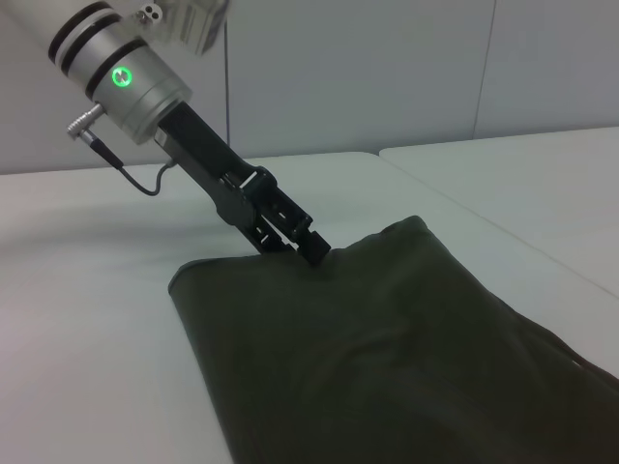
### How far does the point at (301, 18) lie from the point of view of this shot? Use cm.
The photo places the point at (301, 18) at a depth of 76.0 centimeters.

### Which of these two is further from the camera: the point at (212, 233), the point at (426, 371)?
Of the point at (212, 233) and the point at (426, 371), the one sitting further away is the point at (212, 233).

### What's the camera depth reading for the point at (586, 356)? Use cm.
The point at (586, 356) has a depth from the camera of 40.4 centimeters.

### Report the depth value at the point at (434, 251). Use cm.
The point at (434, 251) appears at a camera distance of 54.2 centimeters.

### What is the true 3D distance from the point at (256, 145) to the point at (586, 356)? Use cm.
From the point at (256, 145) to the point at (586, 356) it is 52.6 centimeters.

